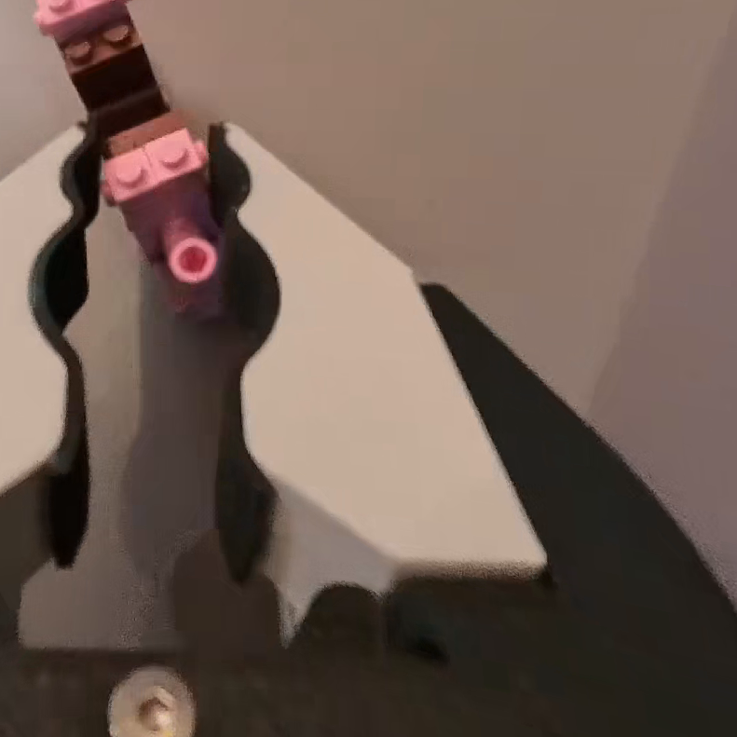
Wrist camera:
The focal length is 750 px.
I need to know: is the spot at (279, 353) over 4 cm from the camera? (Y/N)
Y
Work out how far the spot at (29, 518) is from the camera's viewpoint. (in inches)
Depth: 2.7 in.
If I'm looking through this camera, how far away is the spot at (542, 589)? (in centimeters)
It's roughly 7.3 cm from the lens.
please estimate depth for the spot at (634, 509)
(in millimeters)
It's about 81 mm away.
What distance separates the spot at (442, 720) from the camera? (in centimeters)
It's roughly 5.9 cm from the lens.
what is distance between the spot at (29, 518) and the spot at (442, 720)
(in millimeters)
I get 37 mm.
